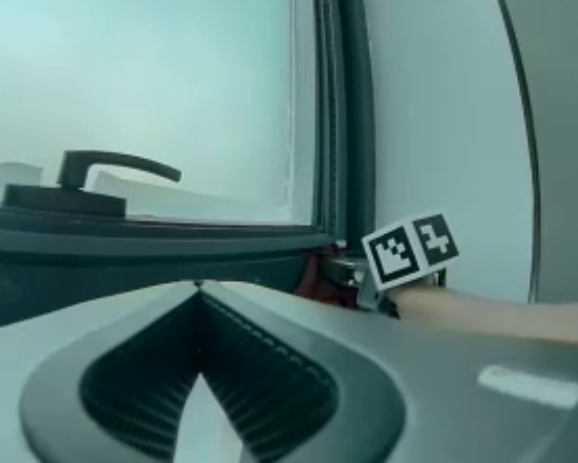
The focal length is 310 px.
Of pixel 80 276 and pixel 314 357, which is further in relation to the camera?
pixel 80 276

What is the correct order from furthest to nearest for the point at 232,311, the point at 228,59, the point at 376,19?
the point at 376,19 → the point at 228,59 → the point at 232,311

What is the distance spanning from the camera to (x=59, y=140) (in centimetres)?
24.9

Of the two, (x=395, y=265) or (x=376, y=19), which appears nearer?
(x=395, y=265)

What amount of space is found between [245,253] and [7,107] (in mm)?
307

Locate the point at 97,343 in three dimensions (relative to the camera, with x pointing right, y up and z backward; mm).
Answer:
(-45, -31, -71)

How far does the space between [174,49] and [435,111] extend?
0.43 m

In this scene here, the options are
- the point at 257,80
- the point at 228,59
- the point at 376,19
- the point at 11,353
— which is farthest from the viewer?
the point at 376,19

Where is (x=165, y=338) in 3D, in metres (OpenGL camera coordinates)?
(-0.035, -0.034, -0.093)

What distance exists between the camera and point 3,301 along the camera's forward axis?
185 millimetres

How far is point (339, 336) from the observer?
0.290 ft

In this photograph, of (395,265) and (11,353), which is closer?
(11,353)

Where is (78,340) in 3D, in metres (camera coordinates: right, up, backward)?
(-0.050, -0.031, -0.070)

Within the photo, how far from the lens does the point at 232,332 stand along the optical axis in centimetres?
10.0

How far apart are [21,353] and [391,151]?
0.58 metres

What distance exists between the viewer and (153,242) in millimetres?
284

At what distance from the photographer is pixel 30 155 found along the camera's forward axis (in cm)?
22.8

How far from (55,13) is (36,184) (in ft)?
0.62

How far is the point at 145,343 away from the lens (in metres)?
0.08

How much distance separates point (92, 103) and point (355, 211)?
0.43 m

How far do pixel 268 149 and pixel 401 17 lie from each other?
36.4 centimetres

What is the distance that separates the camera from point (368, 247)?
15.69 inches

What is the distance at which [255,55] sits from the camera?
0.46 m
